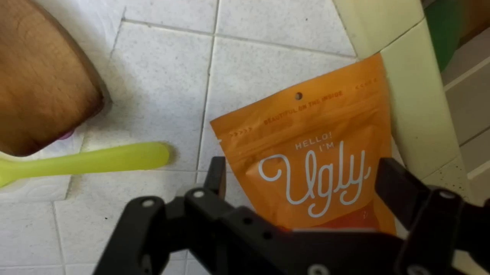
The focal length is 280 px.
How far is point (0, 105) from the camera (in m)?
0.15
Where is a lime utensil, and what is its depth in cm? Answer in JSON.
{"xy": [114, 159], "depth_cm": 20.6}
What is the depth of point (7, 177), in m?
0.20
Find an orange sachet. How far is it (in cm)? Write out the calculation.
Position in the image: (306, 125)
Endpoints: (247, 196), (390, 142)
Size in the image = √((390 − 247)² + (196 − 142)²) = 153 px
Real size ≈ 12.9 cm
Depth = focal length × real size ÷ size in the image = 280 × 12.9 ÷ 153 = 23.6 cm
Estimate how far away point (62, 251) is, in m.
0.25
